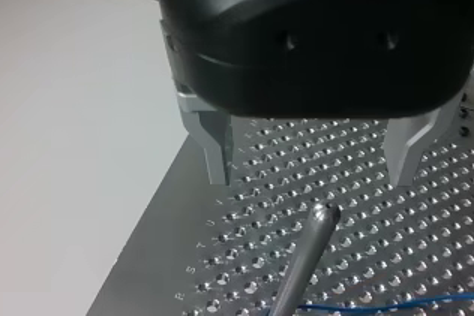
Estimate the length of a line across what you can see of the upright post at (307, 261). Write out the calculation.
True span ≈ 1.1 cm
Endpoints: (293, 255), (316, 266)
Span in pixels = √((316 - 293)² + (266 - 255)²) = 25 px
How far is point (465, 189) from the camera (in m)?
0.422
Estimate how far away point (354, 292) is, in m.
0.327
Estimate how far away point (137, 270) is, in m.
0.308
